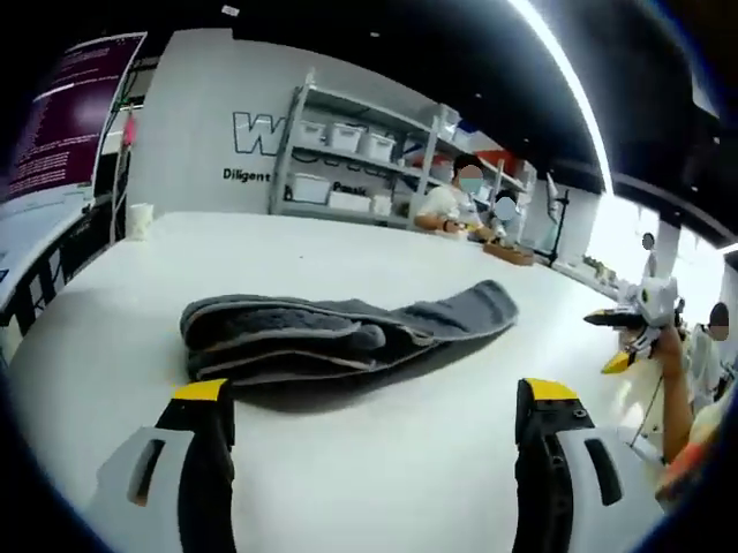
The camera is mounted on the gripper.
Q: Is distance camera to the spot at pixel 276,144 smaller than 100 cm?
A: Nope.
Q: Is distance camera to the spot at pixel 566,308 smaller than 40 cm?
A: Nope.
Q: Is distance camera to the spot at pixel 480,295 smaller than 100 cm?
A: Yep.
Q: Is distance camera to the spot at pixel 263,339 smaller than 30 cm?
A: Yep.
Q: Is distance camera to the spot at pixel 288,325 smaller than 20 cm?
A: Yep.
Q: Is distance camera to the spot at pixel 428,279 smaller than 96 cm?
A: Yep.
